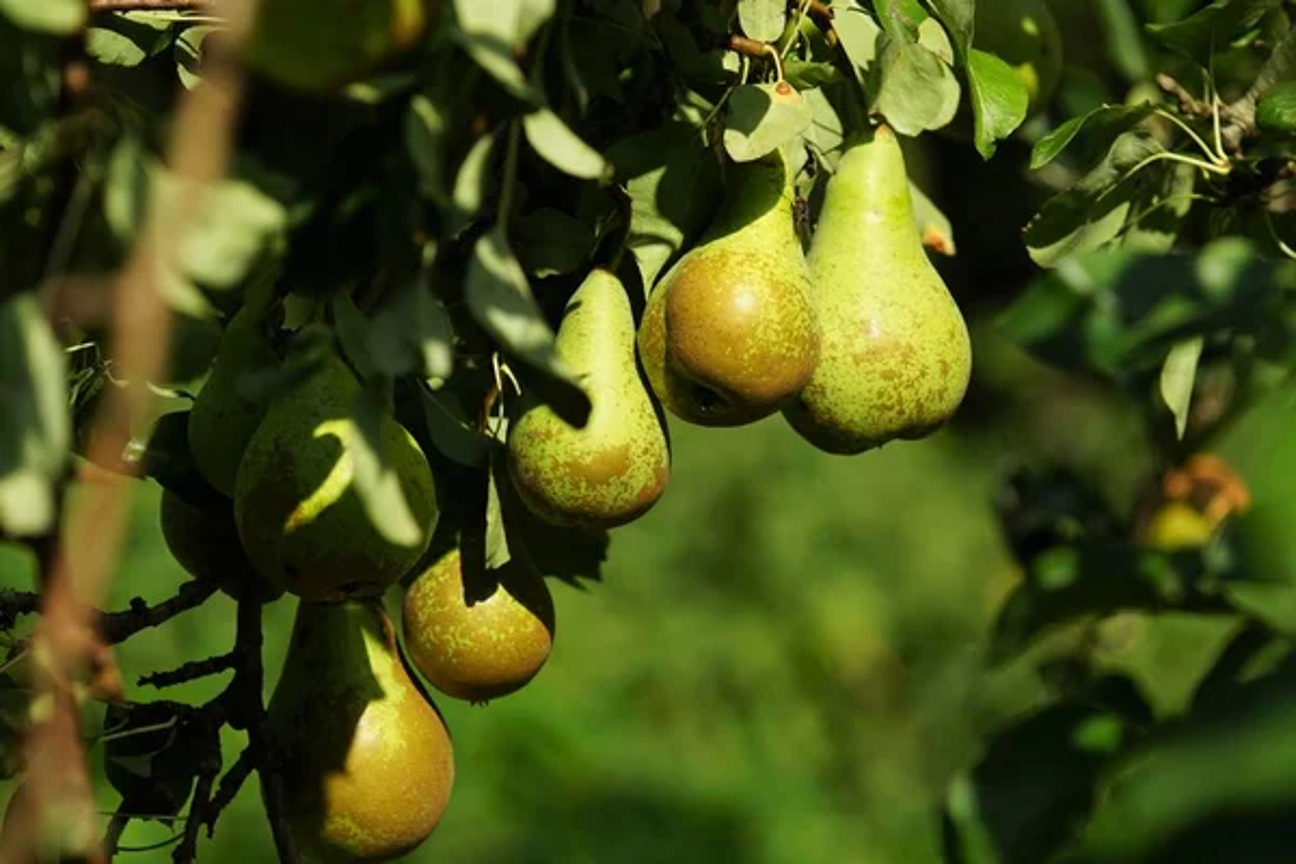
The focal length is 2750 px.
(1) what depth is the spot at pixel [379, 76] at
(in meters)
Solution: ~0.783 m.
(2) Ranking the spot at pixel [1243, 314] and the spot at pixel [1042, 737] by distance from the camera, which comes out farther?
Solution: The spot at pixel [1042, 737].
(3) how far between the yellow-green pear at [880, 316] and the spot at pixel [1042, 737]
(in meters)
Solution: ~0.222 m.
